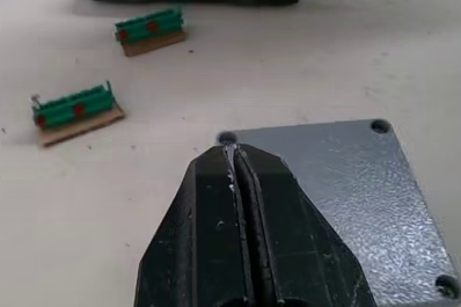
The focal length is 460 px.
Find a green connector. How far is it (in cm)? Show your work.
Position in the image: (165, 22)
Edges: (116, 35), (182, 18)
Span in pixels = √((182 − 116)² + (35 − 18)²) = 68 px
Real span ≈ 4.8 cm
Depth = focal length × real span ÷ span in pixels = 460 × 4.8 ÷ 68 = 32.5 cm
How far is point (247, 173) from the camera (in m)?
0.080
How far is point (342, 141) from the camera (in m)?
0.187
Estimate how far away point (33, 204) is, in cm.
23.9
